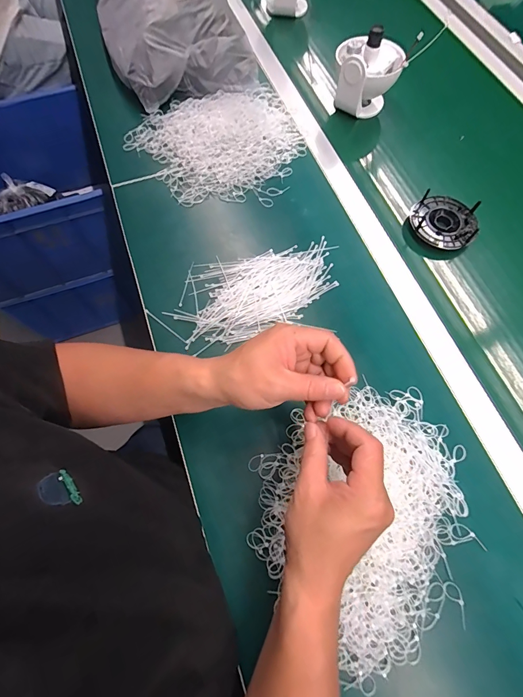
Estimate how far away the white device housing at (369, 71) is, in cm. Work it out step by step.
Edge pixels: (373, 26), (373, 117)
Actual size ≈ 16.4 cm
Size in the image = 117 - 26 = 91 px
Focal length ≈ 330 px
Distance = focal length × actual size / size in the image = 330 × 16.4 / 91 = 59.5 cm
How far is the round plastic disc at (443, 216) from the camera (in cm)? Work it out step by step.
Edge pixels: (409, 213), (479, 230)
Actual size ≈ 11.3 cm
Size in the image = √((479 - 409)² + (230 - 213)²) = 72 px
Distance = focal length × actual size / size in the image = 330 × 11.3 / 72 = 51.8 cm
